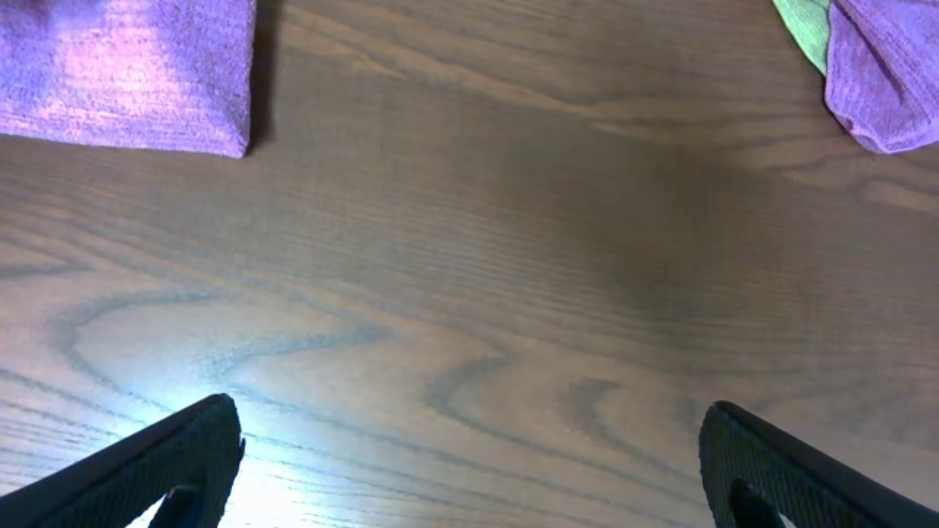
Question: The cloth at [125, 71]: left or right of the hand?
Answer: left

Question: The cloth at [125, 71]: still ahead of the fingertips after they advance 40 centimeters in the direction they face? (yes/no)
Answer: No

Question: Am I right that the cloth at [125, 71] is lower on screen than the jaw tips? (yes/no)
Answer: No

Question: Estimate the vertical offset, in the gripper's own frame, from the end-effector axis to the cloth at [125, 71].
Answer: Up: 5.7 centimeters

